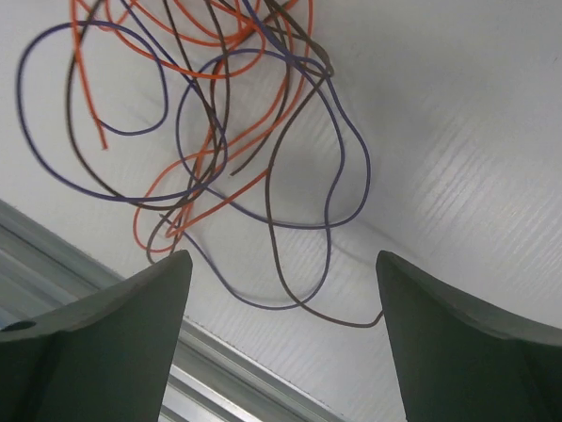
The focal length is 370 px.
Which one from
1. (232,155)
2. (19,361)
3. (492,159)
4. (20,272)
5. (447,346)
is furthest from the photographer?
(20,272)

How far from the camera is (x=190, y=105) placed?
21.1 centimetres

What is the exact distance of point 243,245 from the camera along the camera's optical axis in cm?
22.4

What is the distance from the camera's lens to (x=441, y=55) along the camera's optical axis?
0.579 feet

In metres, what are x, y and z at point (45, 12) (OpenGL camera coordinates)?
(-0.138, 0.116, -0.218)

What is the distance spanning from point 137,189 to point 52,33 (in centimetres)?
10.3

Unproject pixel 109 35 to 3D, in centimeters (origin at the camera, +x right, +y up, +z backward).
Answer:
(-9.8, 10.1, -21.3)

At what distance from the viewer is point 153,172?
0.744 feet

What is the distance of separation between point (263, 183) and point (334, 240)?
0.173 ft

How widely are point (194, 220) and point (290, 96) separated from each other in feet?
0.309

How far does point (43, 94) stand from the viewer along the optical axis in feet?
0.760

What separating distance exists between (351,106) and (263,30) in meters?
0.060

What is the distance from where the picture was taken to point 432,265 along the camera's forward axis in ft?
0.658

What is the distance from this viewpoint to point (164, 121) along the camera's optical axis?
0.712ft

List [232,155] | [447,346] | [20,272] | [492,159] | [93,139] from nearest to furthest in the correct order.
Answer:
[447,346] → [492,159] → [232,155] → [93,139] → [20,272]

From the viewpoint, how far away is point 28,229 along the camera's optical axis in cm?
26.2

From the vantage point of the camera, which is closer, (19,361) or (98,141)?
(19,361)

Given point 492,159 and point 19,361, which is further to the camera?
point 492,159

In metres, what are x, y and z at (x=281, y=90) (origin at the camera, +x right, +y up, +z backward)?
(0.000, 0.063, -0.196)

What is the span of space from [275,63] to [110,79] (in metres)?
0.101

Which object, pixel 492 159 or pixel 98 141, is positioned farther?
pixel 98 141

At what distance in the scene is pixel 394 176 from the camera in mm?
194

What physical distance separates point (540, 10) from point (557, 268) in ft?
0.407
